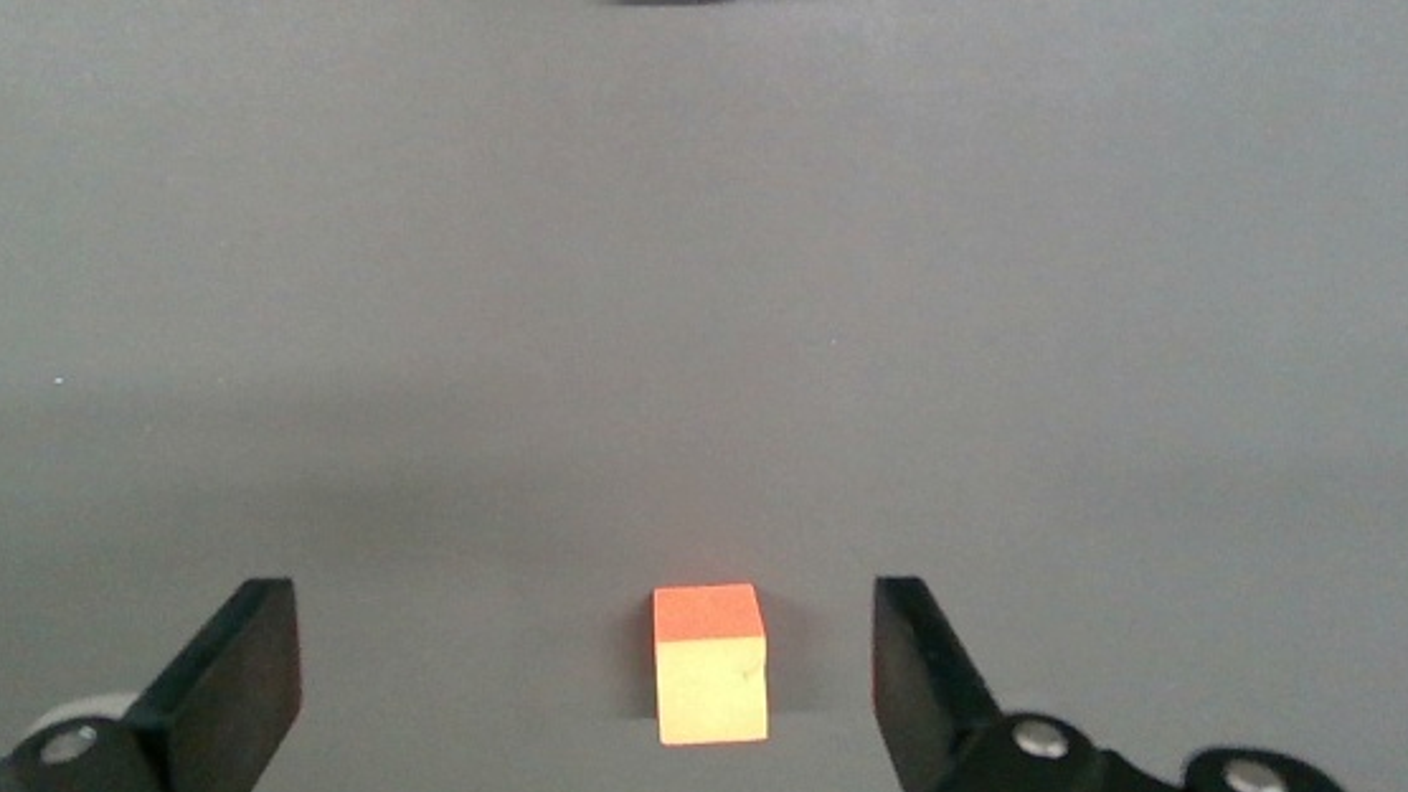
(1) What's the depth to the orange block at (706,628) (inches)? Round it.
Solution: 22 in
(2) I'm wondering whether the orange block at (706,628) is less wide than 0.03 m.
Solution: no
